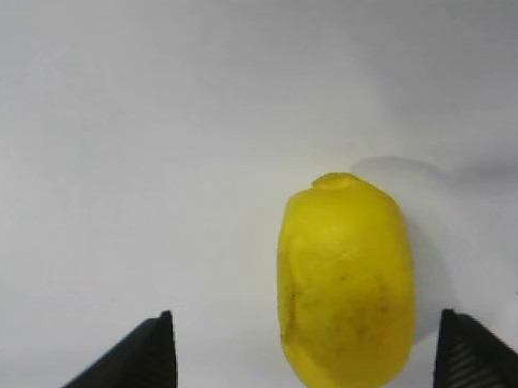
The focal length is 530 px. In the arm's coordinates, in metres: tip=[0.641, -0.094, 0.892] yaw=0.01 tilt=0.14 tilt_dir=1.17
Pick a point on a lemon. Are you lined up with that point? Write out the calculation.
Lemon: pixel (346, 286)
Going straight down, the gripper lands at: (298, 303)
Gap right in the image ≈ 0.014 m
Gap up in the image ≈ 0.006 m
Image right, in the arm's axes = (cos(yaw), sin(yaw)) = (cos(0.01), sin(0.01)) = (1.000, 0.010)
Image up, in the arm's axes = (-sin(yaw), cos(yaw)) = (-0.010, 1.000)
Move = gap right × image right + gap up × image up = 0.014 × (1.000, 0.010) + 0.006 × (-0.010, 1.000) = (0.014, 0.006) m
Goal = tip + move = (0.641, -0.094) + (0.014, 0.006) = (0.655, -0.088) m
Length of the move = √(0.014² + 0.006²) = 0.015 m
Lined up (within 0.02 m)? 0.015 < 0.02, so yes
